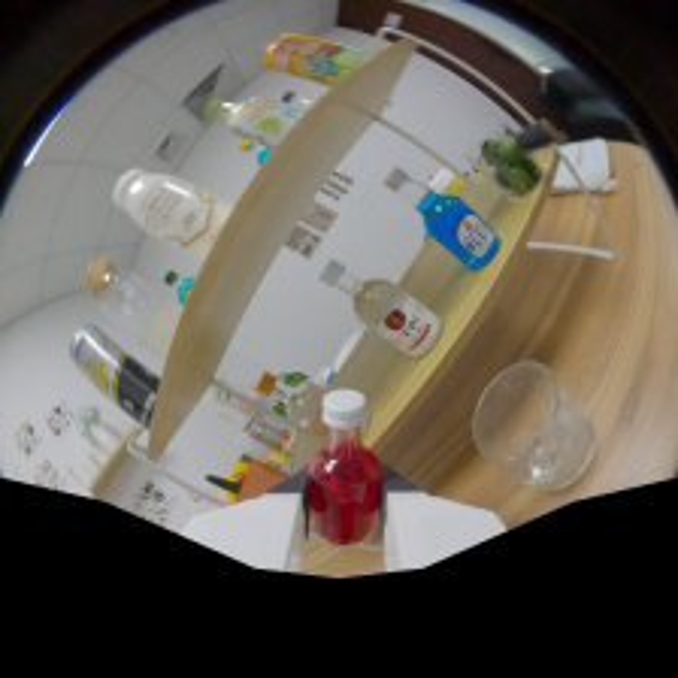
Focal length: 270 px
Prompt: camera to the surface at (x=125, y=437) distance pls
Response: 69 centimetres.

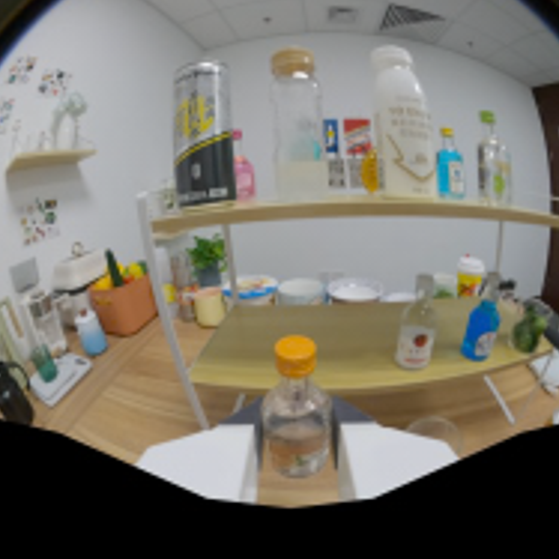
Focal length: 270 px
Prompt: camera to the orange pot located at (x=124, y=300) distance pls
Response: 62 centimetres.

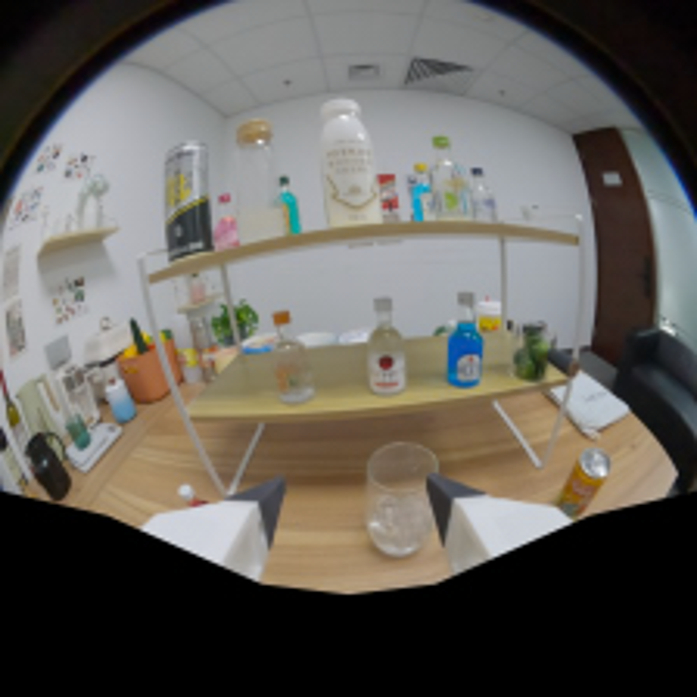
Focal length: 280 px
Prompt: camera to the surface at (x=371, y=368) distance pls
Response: 27 centimetres.

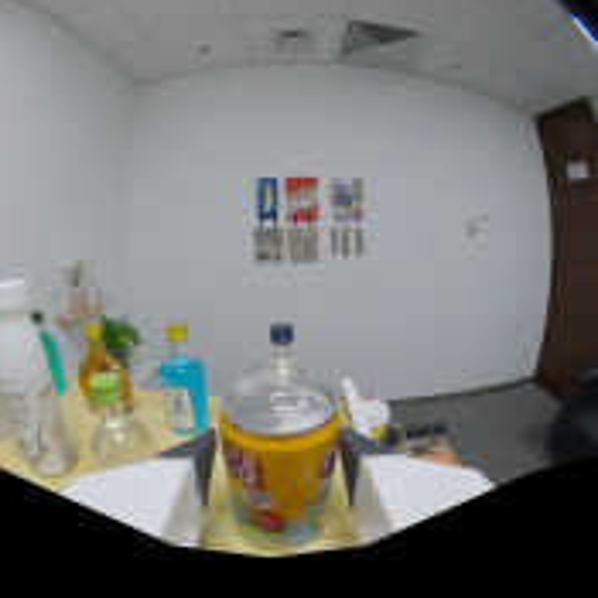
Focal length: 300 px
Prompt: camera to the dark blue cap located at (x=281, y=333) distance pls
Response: 23 centimetres.

